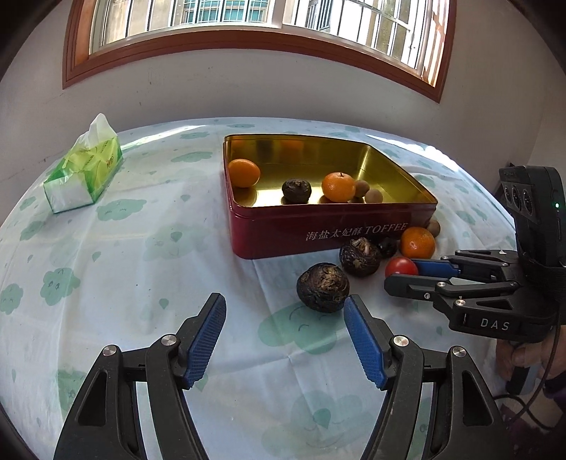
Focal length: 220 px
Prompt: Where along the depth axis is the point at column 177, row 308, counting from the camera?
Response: 14 cm

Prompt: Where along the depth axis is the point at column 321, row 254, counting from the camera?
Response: 20 cm

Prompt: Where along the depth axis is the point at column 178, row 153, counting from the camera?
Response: 33 cm

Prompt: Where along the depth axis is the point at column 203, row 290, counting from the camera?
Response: 15 cm

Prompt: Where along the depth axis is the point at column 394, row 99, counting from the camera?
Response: 66 cm

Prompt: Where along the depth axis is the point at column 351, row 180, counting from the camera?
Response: 25 cm

